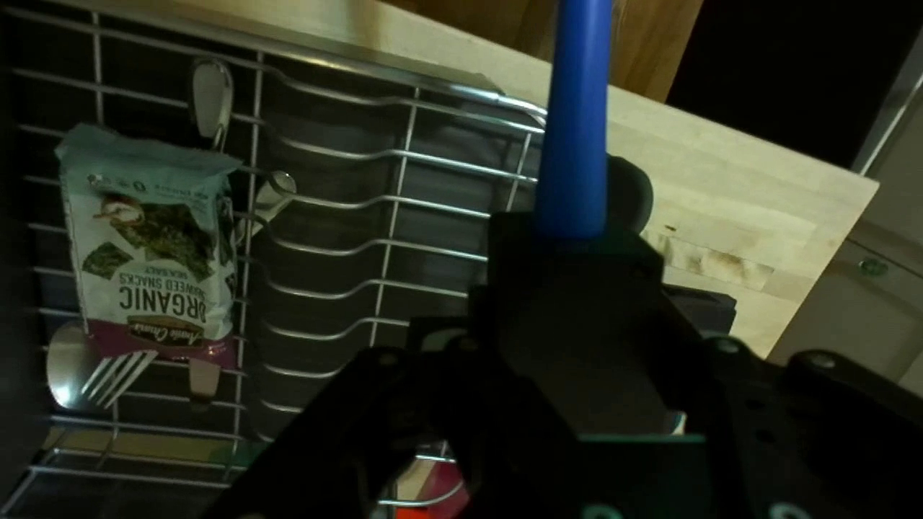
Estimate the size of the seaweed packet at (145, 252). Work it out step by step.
Physical size ≈ 12.5 cm
Endpoints: (143, 349), (148, 139)
Size in the image = √((148 − 143)² + (349 − 139)²) = 210 px
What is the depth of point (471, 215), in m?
0.367
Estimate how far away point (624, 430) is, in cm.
14.6
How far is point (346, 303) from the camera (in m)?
0.359
